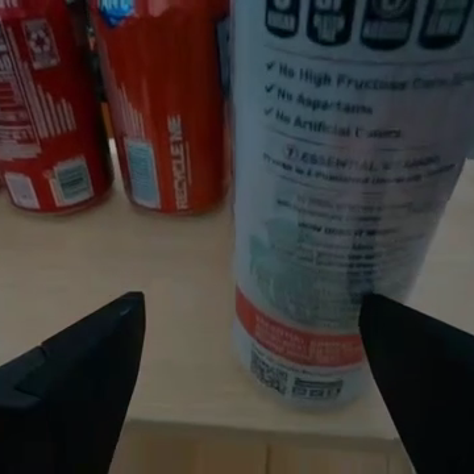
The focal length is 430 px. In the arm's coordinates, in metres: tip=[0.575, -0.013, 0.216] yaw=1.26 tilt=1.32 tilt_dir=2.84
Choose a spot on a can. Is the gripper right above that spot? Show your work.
Can: at (371, 198)
Spot straight below the gripper: (252, 456)
Gap right in the image ≈ 0.023 m
Gap up in the image ≈ -0.001 m
Image right, in the arm's axes = (cos(yaw), sin(yaw)) = (cos(1.26), sin(1.26)) = (0.306, 0.952)
Image up, in the arm's axes = (-sin(yaw), cos(yaw)) = (-0.952, 0.306)
Move = gap right · image right + gap up · image up = 0.023 · (0.306, 0.952) + (-0.001) · (-0.952, 0.306) = (0.008, 0.022) m
New position = tip + move = (0.575, -0.013) + (0.008, 0.022) = (0.583, 0.009) m
Length of the move = √(0.008² + 0.022²) = 0.023 m
Lined up (within 0.02 m)? 0.023 ≥ 0.02, so no
